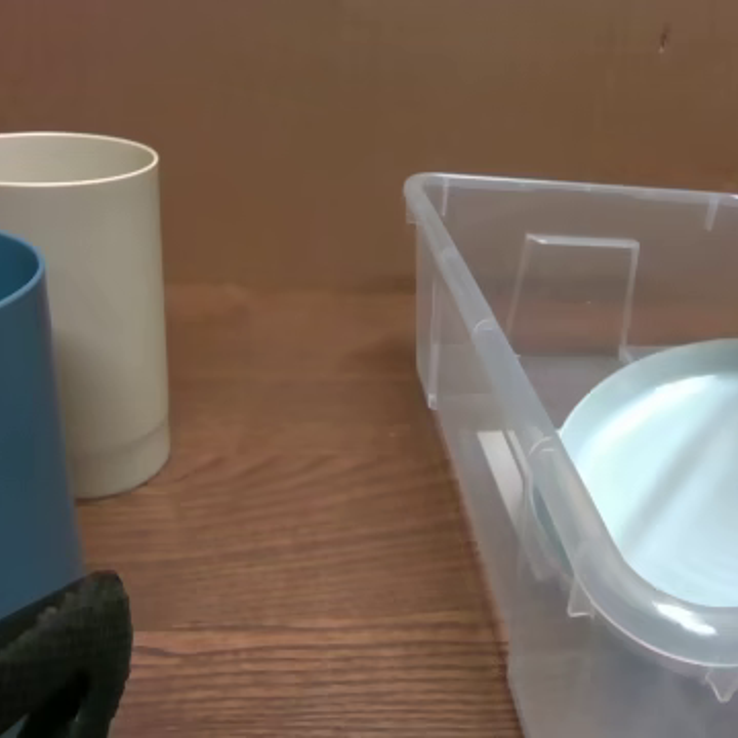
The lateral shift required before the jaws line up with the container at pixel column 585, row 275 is 9.4 centimeters right.
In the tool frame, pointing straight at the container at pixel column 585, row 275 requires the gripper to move down.
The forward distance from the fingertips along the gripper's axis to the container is 42.1 centimeters.
